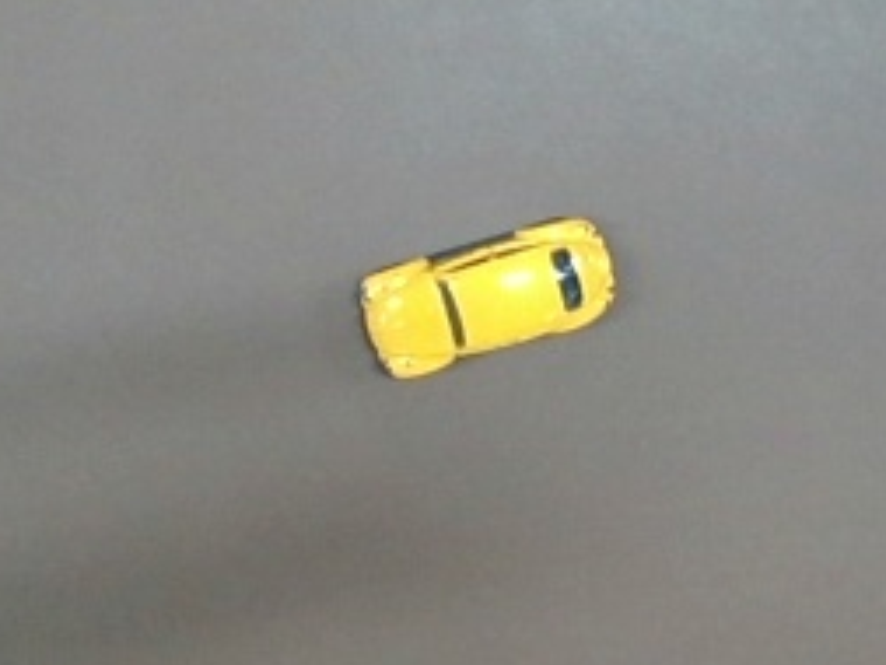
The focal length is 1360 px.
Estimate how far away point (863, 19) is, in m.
0.58
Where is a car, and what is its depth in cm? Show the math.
Position in the image: (485, 295)
Edges: (365, 334), (613, 259)
Size in the image = √((613 - 365)² + (334 - 259)²) = 259 px
Physical size ≈ 11.0 cm
Depth = focal length · physical size / size in the image = 1360 · 11.0 / 259 = 57.8 cm
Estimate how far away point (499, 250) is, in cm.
57.1
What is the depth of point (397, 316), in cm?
57.1
